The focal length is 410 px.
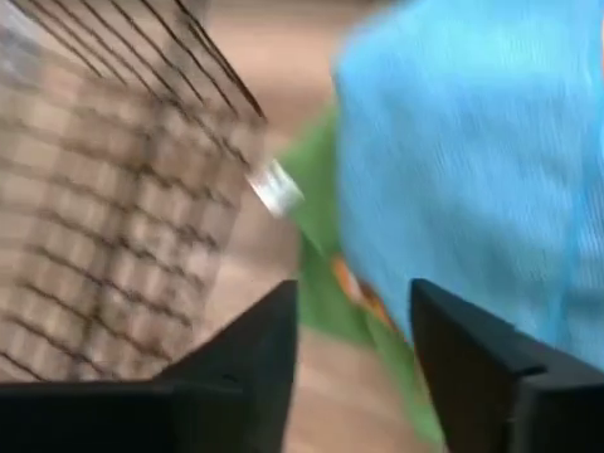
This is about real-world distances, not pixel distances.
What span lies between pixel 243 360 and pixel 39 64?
0.392 m

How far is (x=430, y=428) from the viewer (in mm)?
217

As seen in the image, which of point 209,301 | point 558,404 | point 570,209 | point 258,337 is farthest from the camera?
point 209,301

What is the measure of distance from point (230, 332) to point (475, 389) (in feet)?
0.146

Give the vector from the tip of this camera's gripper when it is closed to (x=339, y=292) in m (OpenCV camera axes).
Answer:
(0.007, 0.021, 0.134)

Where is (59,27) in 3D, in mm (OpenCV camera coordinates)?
(-203, -168, 351)

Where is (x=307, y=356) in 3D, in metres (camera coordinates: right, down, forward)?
(0.004, 0.079, 0.248)

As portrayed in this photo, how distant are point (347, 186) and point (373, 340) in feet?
0.323

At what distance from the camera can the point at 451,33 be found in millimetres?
172

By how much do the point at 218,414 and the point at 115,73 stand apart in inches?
13.23

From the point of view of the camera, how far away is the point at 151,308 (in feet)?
0.946

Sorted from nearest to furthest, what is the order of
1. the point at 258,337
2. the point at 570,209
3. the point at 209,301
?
the point at 258,337
the point at 570,209
the point at 209,301

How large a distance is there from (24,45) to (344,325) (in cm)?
34.5

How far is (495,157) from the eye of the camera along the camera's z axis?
16.4cm

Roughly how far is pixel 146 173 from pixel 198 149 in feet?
0.147

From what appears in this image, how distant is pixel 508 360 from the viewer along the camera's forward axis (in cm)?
6.2

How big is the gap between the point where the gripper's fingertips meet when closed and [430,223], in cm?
8.0

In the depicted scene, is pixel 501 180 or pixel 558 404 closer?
pixel 558 404

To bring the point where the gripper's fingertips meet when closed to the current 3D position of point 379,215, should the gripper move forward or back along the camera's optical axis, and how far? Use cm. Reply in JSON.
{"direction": "forward", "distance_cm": 7.5}

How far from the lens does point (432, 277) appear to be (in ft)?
0.588

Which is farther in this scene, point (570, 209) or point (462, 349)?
point (570, 209)

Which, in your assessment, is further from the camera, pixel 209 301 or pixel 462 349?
pixel 209 301

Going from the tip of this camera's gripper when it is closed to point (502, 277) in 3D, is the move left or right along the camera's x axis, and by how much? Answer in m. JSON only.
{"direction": "right", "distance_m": 0.069}

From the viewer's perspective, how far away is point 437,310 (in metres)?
0.085

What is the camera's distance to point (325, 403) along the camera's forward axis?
24.1 centimetres

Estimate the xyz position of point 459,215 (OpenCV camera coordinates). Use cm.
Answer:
(6.7, -0.5, 16.9)

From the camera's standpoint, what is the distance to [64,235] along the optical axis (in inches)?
12.69
